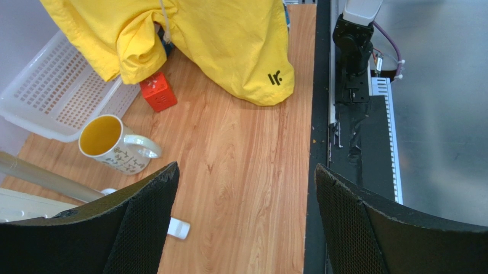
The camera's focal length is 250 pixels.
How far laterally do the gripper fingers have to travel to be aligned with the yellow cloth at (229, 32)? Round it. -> My estimate is 4 cm to the left.
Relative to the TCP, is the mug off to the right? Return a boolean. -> false
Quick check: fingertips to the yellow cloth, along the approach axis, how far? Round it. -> About 37 cm along the axis.
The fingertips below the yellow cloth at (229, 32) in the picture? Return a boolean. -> True.
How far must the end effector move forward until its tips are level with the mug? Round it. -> Estimated 20 cm.
